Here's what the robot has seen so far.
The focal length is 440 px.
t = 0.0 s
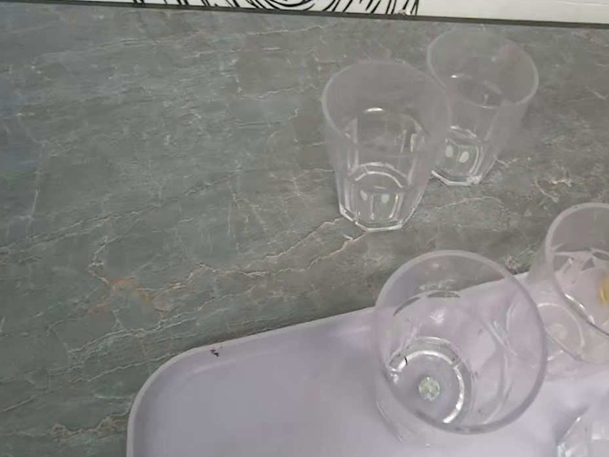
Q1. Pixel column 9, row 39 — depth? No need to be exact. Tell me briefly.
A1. The depth is 46 cm.

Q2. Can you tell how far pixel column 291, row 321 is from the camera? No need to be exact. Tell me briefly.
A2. That's 30 cm.

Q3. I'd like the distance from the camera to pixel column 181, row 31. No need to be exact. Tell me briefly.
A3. That's 47 cm.

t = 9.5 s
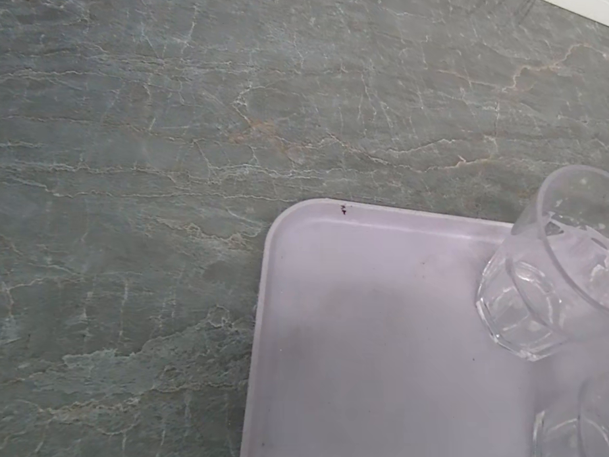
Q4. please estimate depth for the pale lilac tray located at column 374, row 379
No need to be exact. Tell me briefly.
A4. Roughly 24 cm.

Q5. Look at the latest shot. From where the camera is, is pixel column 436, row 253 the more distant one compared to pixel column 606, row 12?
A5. no

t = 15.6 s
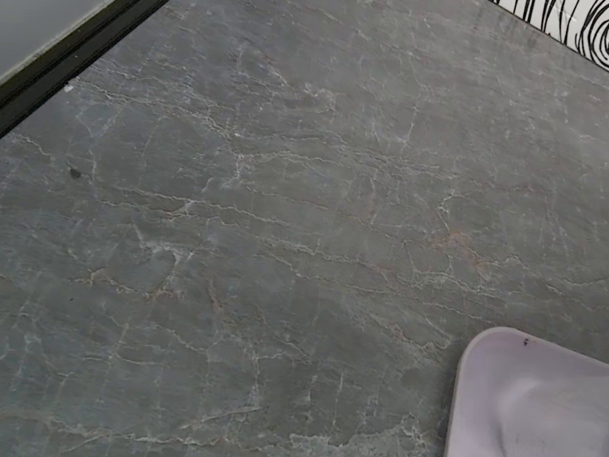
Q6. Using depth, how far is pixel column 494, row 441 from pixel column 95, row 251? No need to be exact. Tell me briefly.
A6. Approximately 24 cm.

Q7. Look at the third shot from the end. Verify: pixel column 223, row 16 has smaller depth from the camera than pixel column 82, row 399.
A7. no

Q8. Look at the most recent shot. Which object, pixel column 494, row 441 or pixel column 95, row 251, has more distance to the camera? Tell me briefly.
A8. I'd go with pixel column 95, row 251.

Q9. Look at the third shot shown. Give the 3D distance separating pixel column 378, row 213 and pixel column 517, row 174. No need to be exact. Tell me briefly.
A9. I'd say 13 cm.

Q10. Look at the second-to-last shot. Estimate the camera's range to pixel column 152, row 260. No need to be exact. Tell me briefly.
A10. Pixel column 152, row 260 sits about 26 cm away.

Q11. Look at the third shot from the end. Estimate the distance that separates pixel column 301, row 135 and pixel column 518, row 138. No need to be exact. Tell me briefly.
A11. It's about 20 cm.

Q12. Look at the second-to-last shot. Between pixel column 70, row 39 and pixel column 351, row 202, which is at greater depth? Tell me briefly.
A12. That's pixel column 70, row 39.

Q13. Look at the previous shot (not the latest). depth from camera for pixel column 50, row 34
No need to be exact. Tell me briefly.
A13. 33 cm, roughly.

